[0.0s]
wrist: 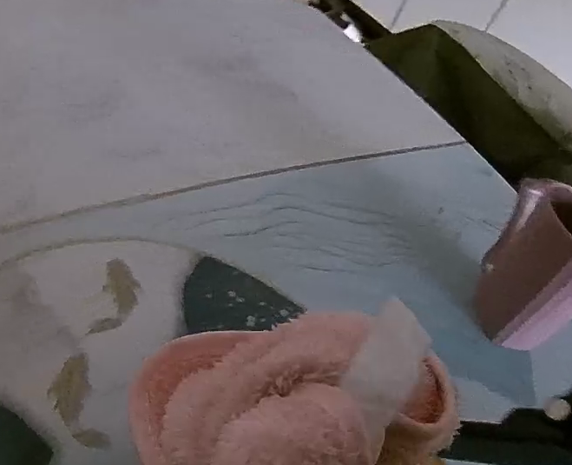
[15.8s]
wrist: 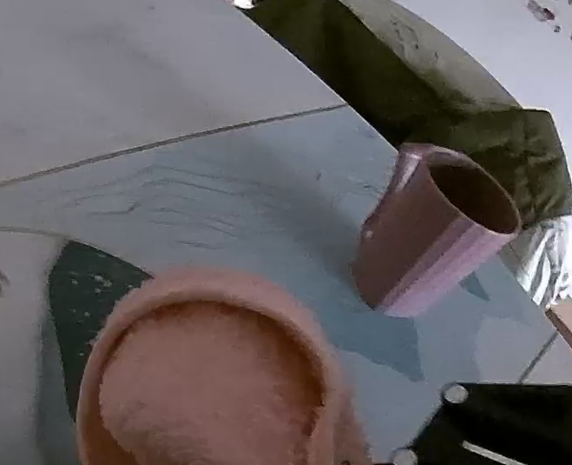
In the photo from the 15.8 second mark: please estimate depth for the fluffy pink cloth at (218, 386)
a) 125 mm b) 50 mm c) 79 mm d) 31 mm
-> a) 125 mm
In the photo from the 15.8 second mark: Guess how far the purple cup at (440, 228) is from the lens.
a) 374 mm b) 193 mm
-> a) 374 mm
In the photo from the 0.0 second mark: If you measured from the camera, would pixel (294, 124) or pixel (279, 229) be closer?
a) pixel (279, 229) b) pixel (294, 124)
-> a) pixel (279, 229)
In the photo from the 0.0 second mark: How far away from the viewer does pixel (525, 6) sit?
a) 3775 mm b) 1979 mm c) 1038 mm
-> b) 1979 mm
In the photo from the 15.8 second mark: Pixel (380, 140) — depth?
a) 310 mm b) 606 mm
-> b) 606 mm
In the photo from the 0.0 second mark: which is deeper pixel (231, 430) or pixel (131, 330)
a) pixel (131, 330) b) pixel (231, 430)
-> a) pixel (131, 330)
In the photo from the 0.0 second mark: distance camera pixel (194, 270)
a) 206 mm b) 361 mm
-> b) 361 mm
